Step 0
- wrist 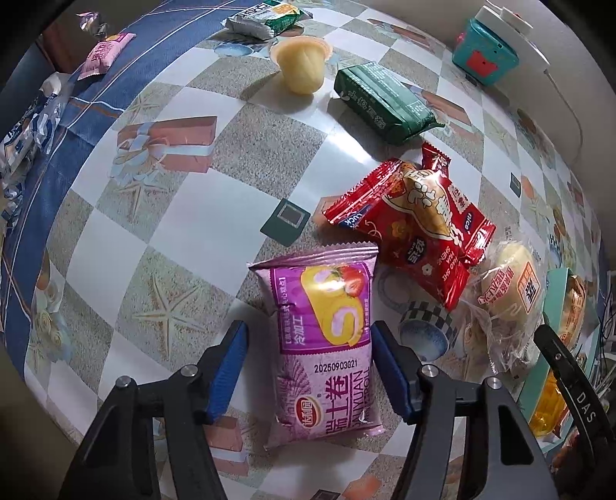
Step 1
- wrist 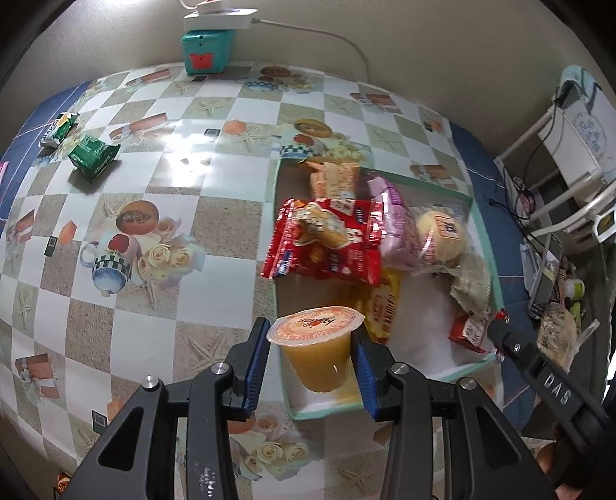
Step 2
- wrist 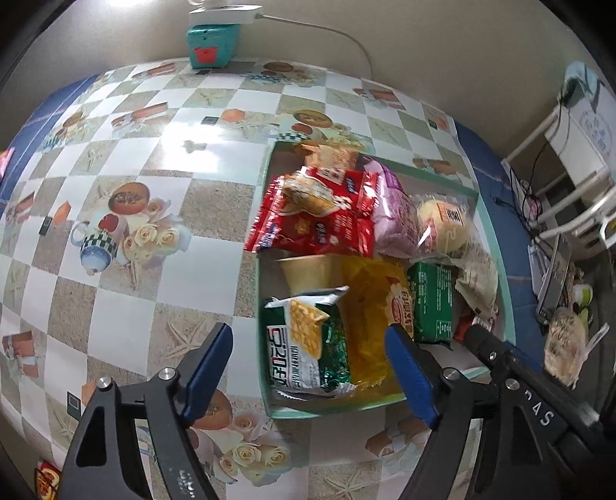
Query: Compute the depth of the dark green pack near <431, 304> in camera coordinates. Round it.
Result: 18 cm
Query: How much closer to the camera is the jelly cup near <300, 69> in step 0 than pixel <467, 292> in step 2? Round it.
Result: 7 cm
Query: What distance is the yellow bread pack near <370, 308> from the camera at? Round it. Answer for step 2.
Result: 15 cm
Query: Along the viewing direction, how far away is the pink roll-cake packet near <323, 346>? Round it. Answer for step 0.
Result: 9 cm
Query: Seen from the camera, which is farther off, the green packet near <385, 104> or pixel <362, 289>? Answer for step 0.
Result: The green packet near <385, 104>
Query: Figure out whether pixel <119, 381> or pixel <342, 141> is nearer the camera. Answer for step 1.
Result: Pixel <119, 381>
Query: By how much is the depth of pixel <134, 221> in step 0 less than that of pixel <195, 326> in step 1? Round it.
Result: 6 cm
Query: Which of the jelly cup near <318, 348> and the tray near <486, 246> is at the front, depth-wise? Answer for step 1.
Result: The jelly cup
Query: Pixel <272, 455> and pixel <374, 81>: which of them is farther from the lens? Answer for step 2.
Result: Pixel <374, 81>
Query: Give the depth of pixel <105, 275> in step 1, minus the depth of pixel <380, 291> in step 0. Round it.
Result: 3 cm
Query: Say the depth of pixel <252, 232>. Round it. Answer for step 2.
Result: 17 cm
